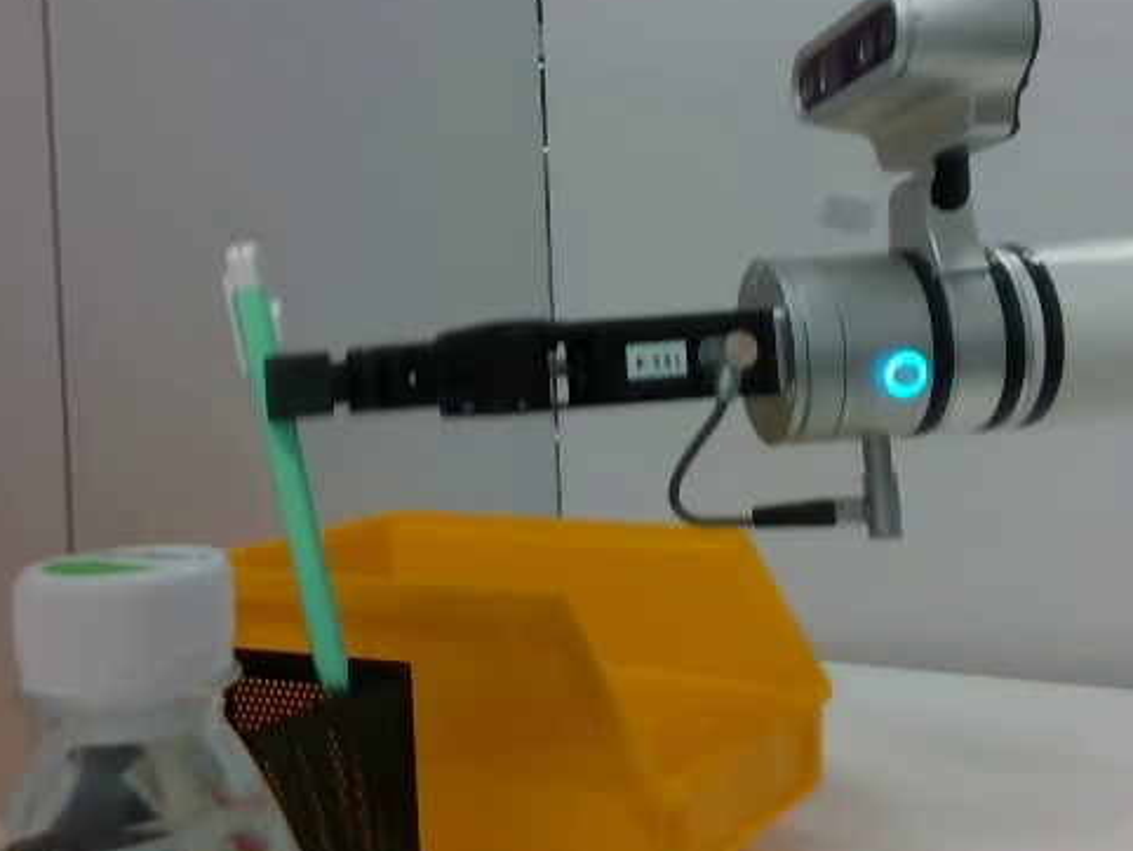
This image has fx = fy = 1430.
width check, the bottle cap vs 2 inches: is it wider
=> No.
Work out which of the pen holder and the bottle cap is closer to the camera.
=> That's the bottle cap.
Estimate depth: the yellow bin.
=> Maybe 18.5 inches.
